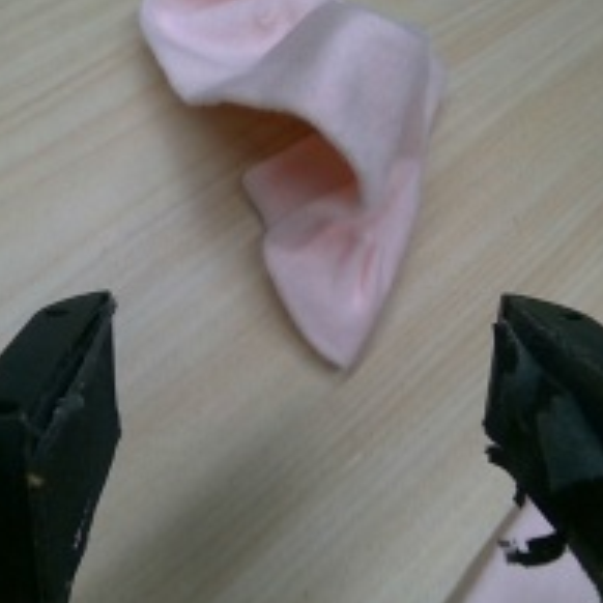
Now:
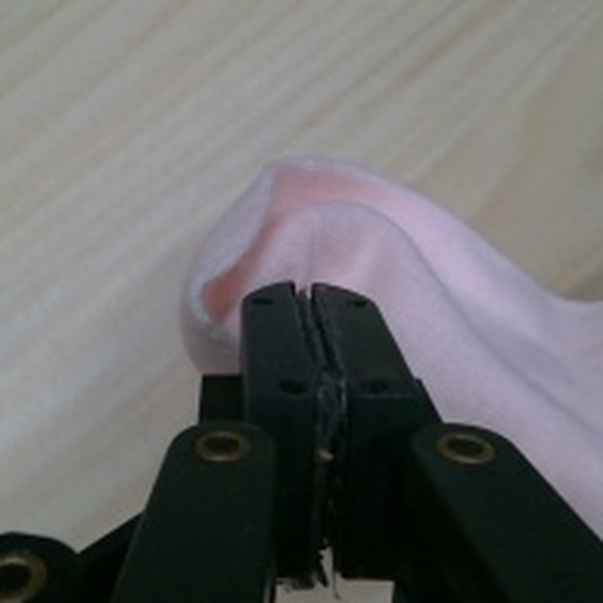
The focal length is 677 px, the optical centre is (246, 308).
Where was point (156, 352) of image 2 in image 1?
[46, 84]
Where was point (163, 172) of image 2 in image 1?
out of view
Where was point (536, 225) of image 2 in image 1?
hidden
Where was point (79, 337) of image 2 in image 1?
out of view
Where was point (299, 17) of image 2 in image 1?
out of view
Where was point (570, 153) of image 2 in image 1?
out of view
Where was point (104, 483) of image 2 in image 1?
out of view
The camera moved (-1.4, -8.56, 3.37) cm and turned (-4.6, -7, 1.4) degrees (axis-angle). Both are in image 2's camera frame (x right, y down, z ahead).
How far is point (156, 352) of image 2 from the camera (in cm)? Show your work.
Match in image 1: (46, 84)
Lens distortion: small
Corrected for the turn = (46, 84) rotated by (4.6, 7, -1.4) degrees = (123, 33)
Disparity in y = 33 − 352 = -319 px
Pixels from centre = 33 − 308 = -275 px
Depth = (focal length × move down − pixels from centre × move ahead) ÷ disparity = (677 × (-8.56) − (-275) × 3.37) ÷ (-319) = (-5795.12 − (-926.75)) ÷ (-319) = -4868.37 ÷ (-319) = 15.3 cm
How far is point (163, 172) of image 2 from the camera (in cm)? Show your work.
Match in image 1: out of view, so can't triangulate
Estimated depth ≈ 16.8 cm
